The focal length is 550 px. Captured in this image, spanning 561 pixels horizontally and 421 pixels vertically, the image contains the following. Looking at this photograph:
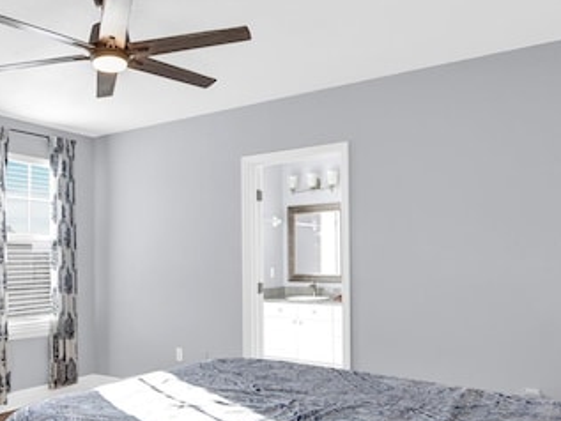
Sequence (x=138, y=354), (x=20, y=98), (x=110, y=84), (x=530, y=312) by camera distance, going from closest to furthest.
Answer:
(x=110, y=84) < (x=530, y=312) < (x=20, y=98) < (x=138, y=354)

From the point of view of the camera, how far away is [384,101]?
4.29 metres

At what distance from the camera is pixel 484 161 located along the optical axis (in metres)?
3.91

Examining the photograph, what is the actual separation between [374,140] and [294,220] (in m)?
2.64

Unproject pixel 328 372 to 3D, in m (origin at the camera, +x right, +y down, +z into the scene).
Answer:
(0.23, 0.80, 2.72)

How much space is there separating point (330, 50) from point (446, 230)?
146 cm

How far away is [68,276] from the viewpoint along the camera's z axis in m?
5.27

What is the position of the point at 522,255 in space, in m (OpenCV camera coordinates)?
(1.53, 0.30, 3.74)

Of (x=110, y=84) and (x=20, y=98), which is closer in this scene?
(x=110, y=84)

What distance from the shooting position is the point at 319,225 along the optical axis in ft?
22.0

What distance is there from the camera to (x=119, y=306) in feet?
18.2

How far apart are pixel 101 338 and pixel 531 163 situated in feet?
14.0

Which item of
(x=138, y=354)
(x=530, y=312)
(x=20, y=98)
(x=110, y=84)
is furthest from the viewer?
(x=138, y=354)

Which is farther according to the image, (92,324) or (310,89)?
(92,324)

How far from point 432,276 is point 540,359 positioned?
0.83 metres

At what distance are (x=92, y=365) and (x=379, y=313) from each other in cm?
317

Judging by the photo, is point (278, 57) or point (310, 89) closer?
point (278, 57)

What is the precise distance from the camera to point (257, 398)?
2213mm

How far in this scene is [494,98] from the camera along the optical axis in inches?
154

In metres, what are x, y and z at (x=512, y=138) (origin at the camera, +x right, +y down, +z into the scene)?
(1.47, -0.45, 3.83)

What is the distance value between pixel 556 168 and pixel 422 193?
82 cm

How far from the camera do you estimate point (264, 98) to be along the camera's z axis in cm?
474

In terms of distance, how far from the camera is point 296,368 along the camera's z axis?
2805 mm
